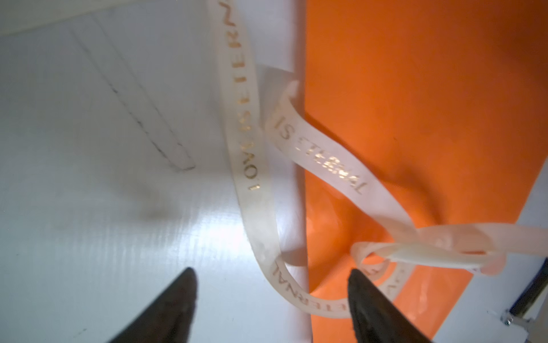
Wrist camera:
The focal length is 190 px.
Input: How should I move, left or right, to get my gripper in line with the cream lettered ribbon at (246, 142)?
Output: left
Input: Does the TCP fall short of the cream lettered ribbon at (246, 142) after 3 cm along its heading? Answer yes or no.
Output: yes
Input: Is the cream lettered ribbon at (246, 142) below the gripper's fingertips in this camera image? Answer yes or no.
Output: no
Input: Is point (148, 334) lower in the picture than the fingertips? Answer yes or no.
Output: yes
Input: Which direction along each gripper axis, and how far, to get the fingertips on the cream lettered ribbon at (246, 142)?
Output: left: 1.6 cm, up: 4.7 cm, forward: 6.1 cm
